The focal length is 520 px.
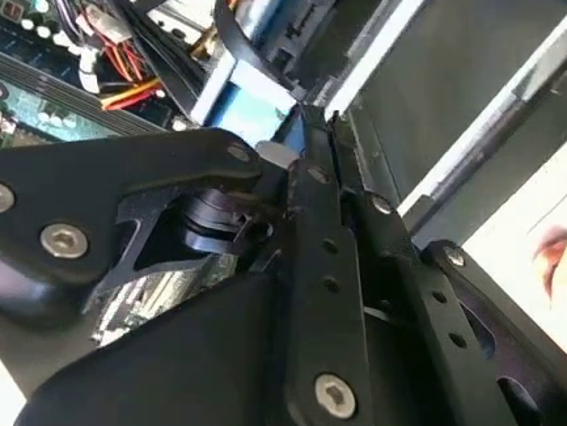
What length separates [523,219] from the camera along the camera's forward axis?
1.347ft

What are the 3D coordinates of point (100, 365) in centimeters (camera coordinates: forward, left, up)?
(6.3, 2.2, -1.8)

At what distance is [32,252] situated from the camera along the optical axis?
0.220 ft

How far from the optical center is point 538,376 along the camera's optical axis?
0.096 meters

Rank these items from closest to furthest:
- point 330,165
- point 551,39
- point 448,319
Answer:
point 448,319 → point 330,165 → point 551,39

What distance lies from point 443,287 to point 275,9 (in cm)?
10.8

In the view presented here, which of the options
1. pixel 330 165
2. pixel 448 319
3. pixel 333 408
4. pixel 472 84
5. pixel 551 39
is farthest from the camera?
pixel 472 84

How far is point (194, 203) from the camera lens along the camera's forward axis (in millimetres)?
106

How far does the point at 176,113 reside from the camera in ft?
1.027

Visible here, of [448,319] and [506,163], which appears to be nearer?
[448,319]

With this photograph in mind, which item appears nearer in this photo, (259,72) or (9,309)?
(9,309)

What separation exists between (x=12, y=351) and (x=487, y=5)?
0.747 ft

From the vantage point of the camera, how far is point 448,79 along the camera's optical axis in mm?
235

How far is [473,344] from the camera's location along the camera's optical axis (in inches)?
3.34

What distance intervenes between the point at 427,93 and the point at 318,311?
0.198m

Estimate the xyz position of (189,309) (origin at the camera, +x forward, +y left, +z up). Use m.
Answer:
(0.075, 0.013, -0.014)

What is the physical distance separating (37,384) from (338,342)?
0.038 m

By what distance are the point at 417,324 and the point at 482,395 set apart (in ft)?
0.049

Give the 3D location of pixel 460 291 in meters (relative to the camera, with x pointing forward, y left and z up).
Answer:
(0.111, -0.037, -0.016)

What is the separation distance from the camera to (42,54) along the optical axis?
0.282 metres

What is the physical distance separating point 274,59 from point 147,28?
0.103 metres

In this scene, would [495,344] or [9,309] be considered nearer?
[9,309]

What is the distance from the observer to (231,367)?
70 millimetres
